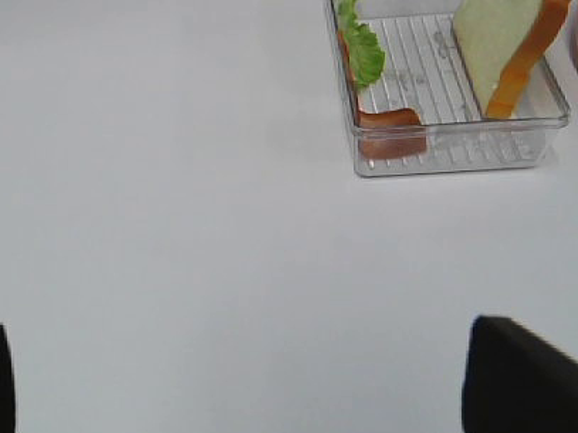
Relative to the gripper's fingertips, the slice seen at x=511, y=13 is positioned 187 mm right, 13 mm up and 371 mm forward.
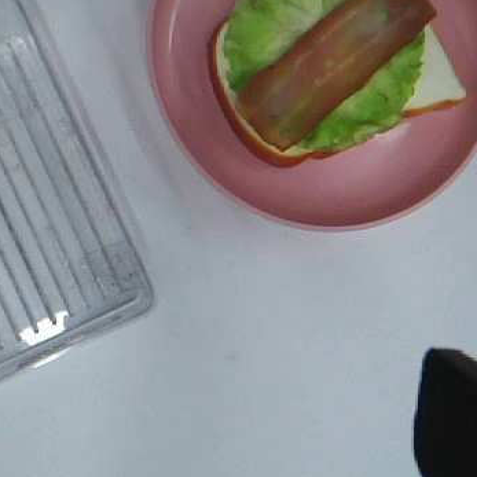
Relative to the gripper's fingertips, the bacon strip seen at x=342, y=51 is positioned 92 mm right, 26 mm up and 293 mm forward.
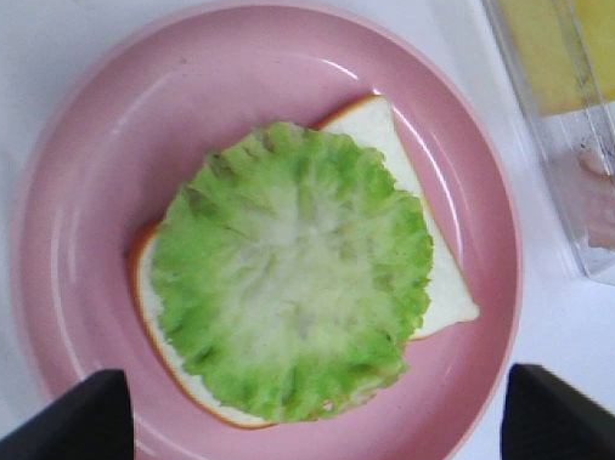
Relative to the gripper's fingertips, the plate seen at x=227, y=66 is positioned 33 mm left, 57 mm up and 149 mm forward.
